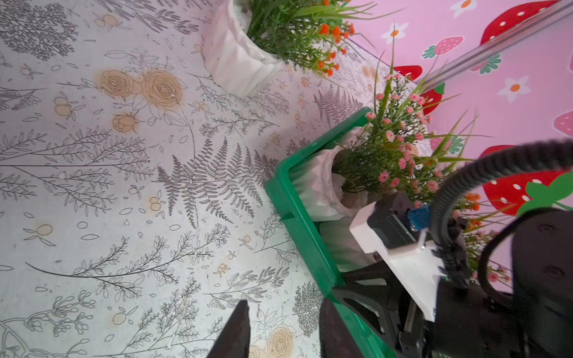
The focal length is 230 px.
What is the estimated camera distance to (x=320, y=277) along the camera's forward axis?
0.957 ft

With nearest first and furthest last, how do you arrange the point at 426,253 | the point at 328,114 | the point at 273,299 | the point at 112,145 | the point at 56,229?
the point at 426,253
the point at 56,229
the point at 112,145
the point at 273,299
the point at 328,114

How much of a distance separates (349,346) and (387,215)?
4.72 inches

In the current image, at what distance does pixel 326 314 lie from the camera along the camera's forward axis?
3.24 inches

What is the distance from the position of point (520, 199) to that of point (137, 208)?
0.808m

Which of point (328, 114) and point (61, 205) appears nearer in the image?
point (61, 205)

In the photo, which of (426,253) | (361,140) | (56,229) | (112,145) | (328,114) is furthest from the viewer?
(328,114)

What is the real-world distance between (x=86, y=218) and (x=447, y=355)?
31.2 cm

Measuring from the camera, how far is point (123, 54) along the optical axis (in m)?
0.237

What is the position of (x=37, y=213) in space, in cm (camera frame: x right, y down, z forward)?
(-19.6, 2.5, 18.0)

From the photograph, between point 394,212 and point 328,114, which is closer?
point 394,212

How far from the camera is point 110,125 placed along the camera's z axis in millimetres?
219

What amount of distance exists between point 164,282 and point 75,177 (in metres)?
0.116

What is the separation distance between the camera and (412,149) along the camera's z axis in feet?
0.929

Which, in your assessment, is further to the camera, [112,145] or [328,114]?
[328,114]

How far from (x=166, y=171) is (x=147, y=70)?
0.355 feet

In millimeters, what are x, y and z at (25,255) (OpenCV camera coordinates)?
(-196, 54, 172)

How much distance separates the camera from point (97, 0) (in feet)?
0.766

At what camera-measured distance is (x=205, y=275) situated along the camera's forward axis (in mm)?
241

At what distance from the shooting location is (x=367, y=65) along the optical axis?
0.537 meters

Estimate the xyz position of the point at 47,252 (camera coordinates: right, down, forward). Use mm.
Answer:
(-187, 54, 179)

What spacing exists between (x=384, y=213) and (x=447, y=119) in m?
0.700

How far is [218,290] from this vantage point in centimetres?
24.5
